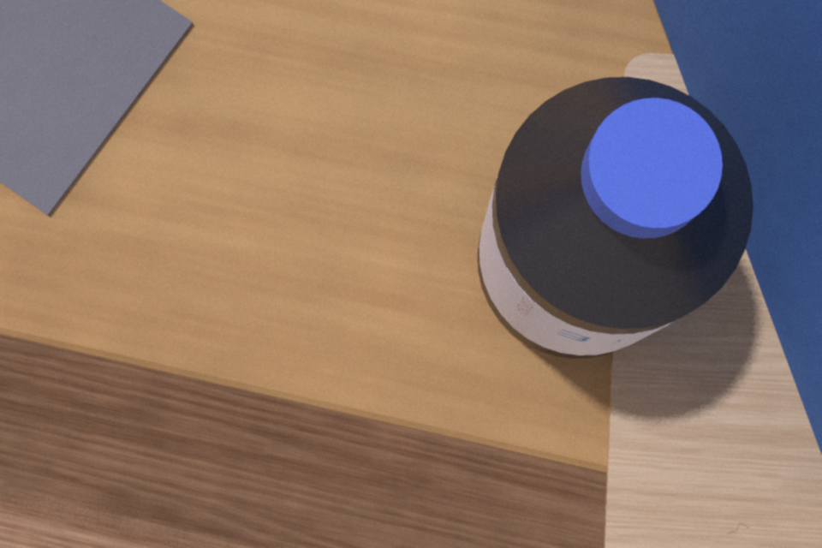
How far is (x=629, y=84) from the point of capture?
31.7cm

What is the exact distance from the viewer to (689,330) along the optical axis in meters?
0.408

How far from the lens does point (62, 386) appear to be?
1.294m

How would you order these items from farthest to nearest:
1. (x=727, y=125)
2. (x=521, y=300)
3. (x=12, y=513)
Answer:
(x=12, y=513) → (x=727, y=125) → (x=521, y=300)

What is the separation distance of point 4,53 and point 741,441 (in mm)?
280

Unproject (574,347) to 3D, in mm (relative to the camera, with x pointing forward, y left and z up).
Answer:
(370, -49, -22)

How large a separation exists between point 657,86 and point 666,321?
0.200 feet

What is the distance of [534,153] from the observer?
31.0cm

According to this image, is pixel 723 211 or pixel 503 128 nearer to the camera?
pixel 723 211

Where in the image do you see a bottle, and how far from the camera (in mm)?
[612, 217], 279 mm

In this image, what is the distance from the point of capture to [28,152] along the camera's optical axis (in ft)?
1.369

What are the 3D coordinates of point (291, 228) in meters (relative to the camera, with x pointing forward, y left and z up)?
(0.416, 0.040, 0.015)

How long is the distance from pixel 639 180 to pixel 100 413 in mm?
1095

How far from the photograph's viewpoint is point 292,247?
16.34 inches

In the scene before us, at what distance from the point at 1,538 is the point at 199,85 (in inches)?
38.50

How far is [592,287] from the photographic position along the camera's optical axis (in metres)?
0.305

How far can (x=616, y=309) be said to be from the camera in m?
0.308

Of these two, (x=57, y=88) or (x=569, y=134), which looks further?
(x=57, y=88)
